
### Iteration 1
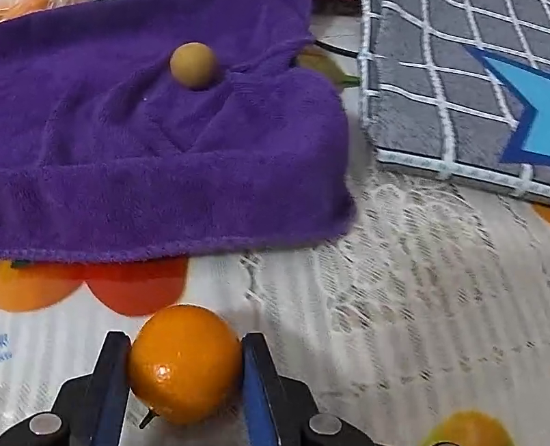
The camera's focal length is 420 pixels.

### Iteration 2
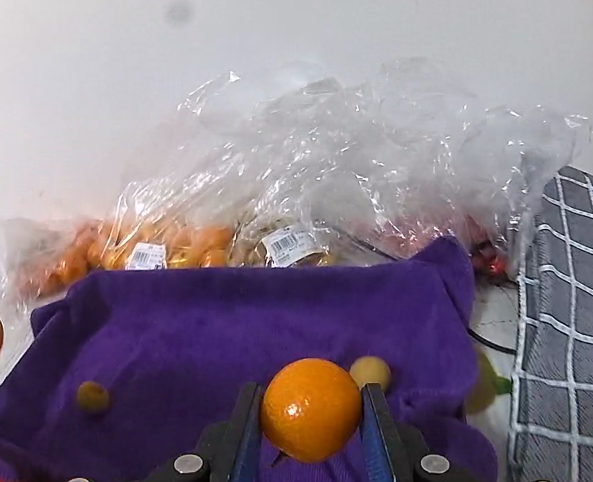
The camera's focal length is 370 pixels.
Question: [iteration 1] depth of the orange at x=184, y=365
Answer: 10.1 cm

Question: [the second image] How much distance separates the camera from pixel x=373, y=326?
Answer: 27.8 cm

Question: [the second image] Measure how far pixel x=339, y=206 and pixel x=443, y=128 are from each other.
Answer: 12.4 cm

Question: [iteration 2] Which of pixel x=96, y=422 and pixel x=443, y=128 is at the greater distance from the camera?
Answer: pixel x=443, y=128

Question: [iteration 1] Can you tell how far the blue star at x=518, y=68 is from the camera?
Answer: 22.7 cm

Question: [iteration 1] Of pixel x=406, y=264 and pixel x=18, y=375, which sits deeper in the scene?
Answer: pixel x=406, y=264

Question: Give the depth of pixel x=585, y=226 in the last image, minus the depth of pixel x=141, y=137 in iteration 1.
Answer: 6.6 cm

